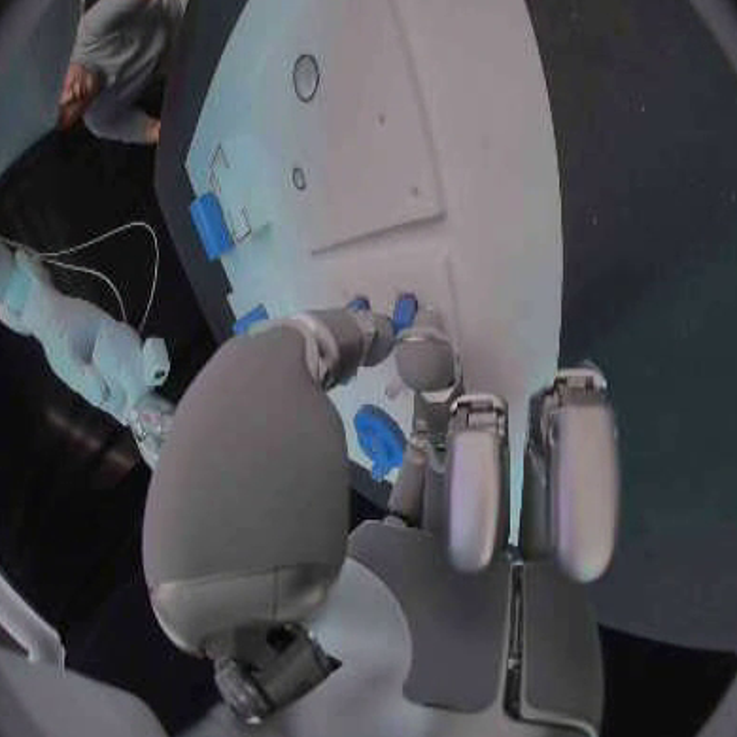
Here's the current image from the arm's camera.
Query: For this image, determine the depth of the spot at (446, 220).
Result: 11.1 cm
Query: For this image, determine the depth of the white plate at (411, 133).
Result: 9.6 cm
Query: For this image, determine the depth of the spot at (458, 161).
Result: 9.4 cm
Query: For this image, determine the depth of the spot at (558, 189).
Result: 7.4 cm
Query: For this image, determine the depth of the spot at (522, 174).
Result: 8.0 cm
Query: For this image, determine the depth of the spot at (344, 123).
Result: 11.1 cm
